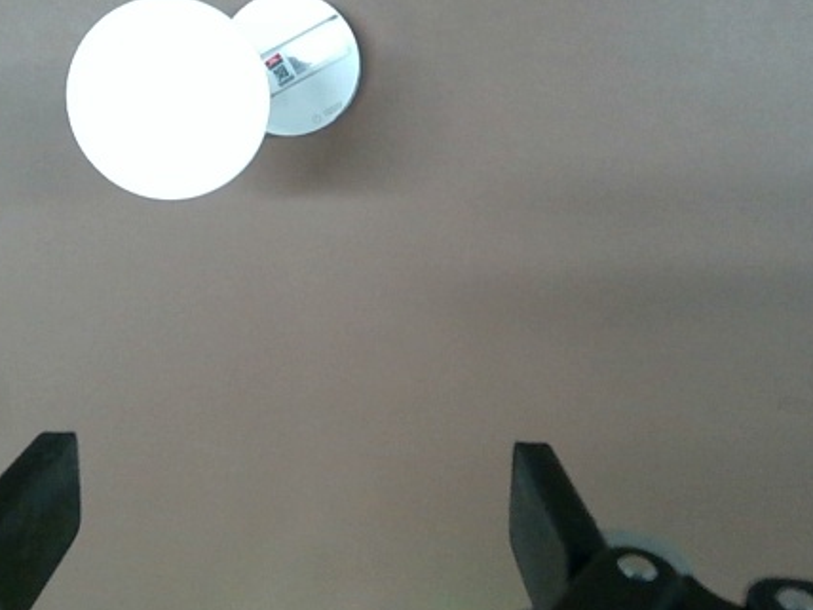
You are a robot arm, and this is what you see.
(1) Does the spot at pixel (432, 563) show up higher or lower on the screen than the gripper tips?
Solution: lower
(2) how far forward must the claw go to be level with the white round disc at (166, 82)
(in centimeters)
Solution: around 27.3 centimeters
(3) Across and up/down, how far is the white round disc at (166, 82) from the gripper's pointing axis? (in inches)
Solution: left 3.6 inches, then up 4.3 inches
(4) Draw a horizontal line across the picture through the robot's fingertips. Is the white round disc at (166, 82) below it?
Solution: no
